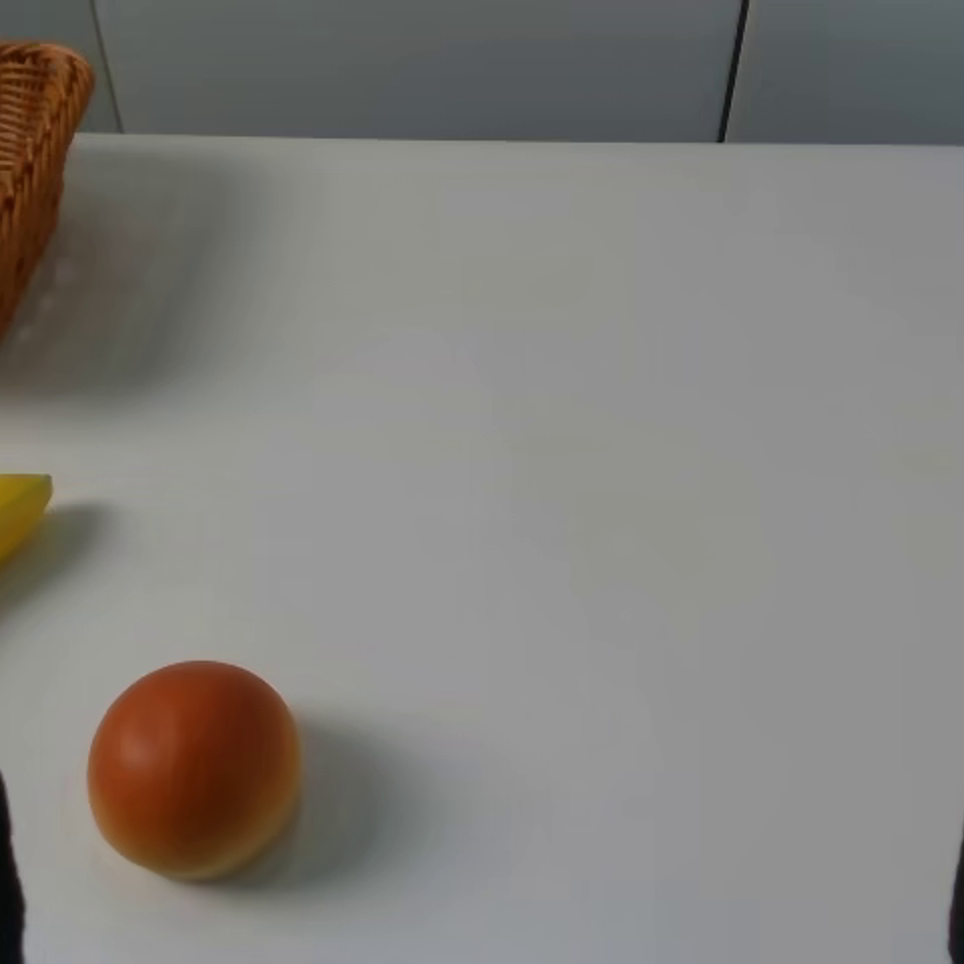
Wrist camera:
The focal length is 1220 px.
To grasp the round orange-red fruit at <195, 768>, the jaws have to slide left.
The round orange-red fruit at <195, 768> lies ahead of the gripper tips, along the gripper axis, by 19.3 cm.
